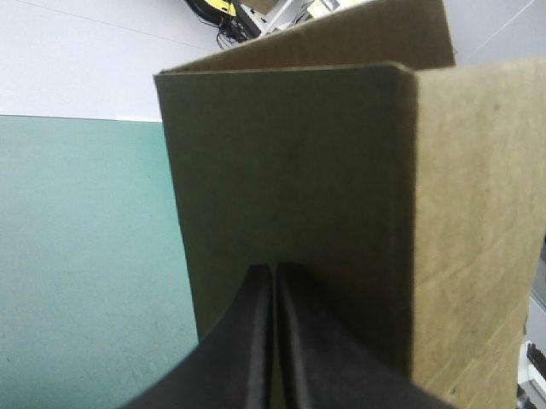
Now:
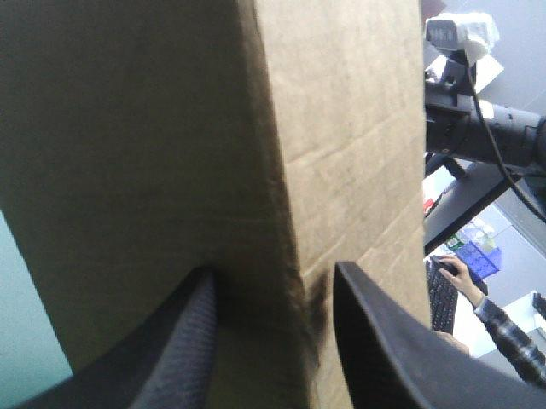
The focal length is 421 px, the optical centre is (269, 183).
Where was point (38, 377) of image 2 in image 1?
[44, 384]
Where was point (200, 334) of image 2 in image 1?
on the gripper
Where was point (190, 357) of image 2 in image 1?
on the gripper
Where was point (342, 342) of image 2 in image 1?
on the gripper
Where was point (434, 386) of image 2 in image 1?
on the gripper
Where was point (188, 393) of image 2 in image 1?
on the gripper
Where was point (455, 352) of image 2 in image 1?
on the gripper
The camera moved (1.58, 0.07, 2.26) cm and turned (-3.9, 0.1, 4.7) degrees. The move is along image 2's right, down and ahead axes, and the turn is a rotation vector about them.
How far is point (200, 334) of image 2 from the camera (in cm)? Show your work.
In image 1: it moves with the camera, so can't triangulate
Depth ≈ 9.7 cm
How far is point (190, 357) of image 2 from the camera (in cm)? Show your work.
In image 1: it moves with the camera, so can't triangulate
Depth ≈ 8.8 cm
